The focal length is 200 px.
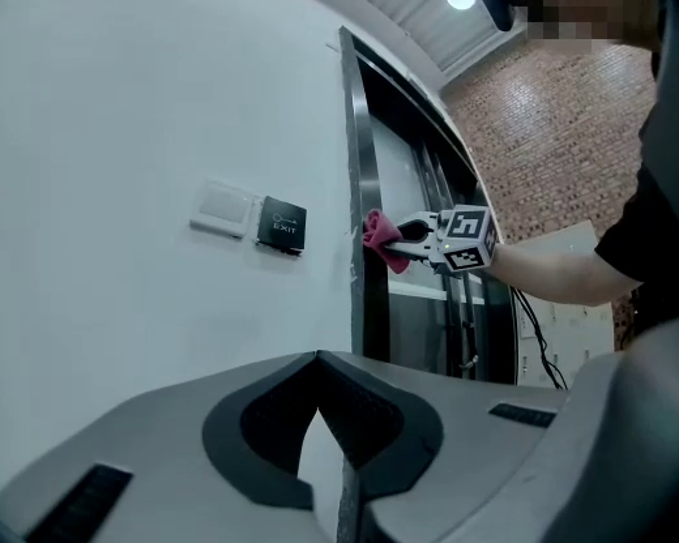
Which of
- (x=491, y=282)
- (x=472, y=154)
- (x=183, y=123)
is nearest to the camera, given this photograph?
(x=183, y=123)

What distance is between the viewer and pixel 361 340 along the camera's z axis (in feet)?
1.135

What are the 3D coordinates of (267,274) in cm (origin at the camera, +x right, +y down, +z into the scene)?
(-11.1, 0.6, 29.0)

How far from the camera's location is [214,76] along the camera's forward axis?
10.54 inches

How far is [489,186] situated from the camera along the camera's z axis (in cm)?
217.3

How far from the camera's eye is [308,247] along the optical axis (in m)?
0.345

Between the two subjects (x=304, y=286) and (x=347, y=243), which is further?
(x=347, y=243)

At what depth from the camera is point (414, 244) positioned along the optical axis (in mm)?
343

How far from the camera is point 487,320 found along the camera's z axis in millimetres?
1580

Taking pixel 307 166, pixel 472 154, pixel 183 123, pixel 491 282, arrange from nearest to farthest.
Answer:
pixel 183 123, pixel 307 166, pixel 491 282, pixel 472 154

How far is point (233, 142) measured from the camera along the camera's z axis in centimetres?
28.5

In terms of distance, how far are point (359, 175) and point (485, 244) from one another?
0.306 m

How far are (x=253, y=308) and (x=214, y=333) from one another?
0.064 m

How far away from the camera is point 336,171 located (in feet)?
1.412

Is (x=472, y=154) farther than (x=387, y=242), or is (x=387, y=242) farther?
(x=472, y=154)

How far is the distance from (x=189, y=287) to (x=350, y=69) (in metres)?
1.005

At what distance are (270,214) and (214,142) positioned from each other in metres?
0.173

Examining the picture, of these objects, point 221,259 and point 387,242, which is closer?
point 221,259

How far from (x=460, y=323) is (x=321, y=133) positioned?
1083mm

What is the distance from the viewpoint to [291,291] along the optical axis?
31.0 cm

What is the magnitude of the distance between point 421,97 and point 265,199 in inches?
76.54

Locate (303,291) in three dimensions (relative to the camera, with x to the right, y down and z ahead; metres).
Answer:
(-0.059, 0.034, 0.323)

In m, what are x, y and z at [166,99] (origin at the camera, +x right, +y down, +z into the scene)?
(-0.324, -0.313, 0.205)
